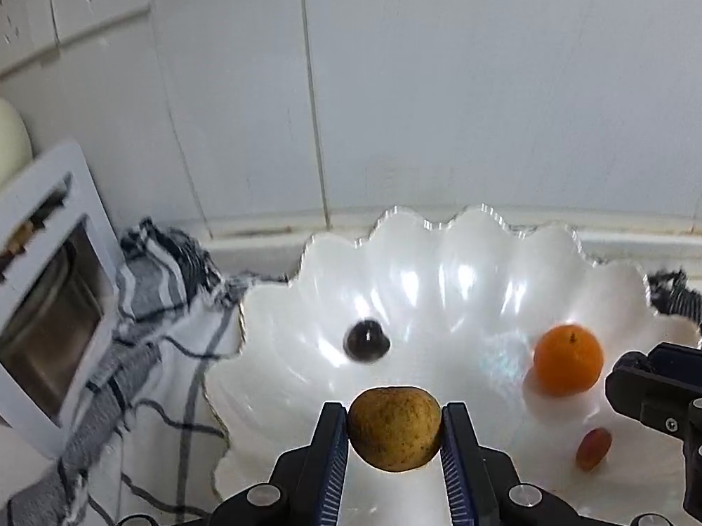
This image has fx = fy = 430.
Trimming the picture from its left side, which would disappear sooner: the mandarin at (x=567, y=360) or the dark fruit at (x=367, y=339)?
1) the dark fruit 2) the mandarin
1
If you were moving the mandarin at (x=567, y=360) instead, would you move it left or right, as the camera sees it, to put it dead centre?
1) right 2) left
2
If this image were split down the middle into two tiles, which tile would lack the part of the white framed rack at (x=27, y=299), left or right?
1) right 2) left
1
